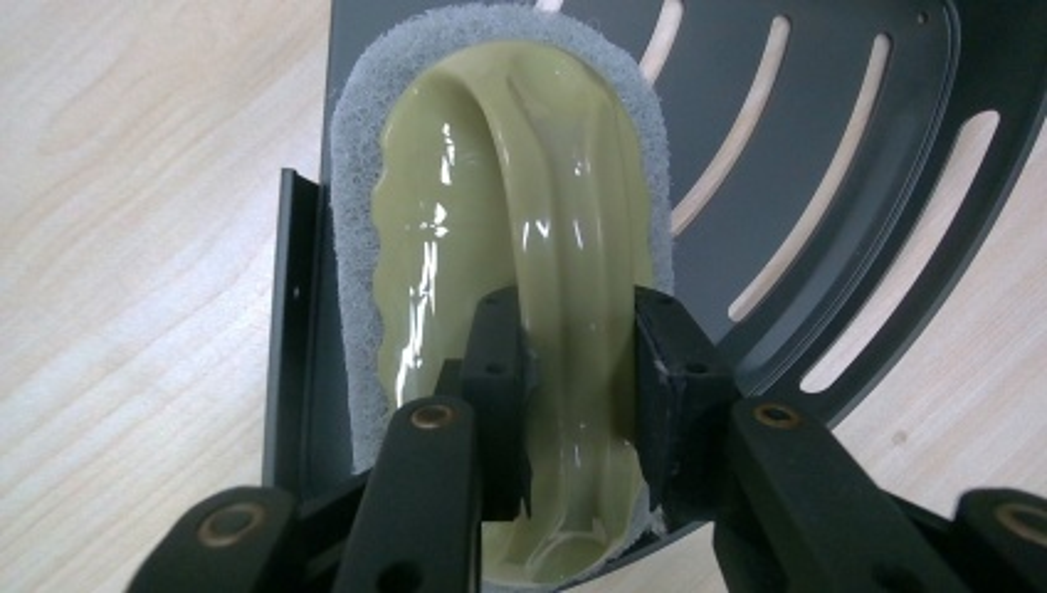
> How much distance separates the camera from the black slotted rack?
Its depth is about 19.6 cm.
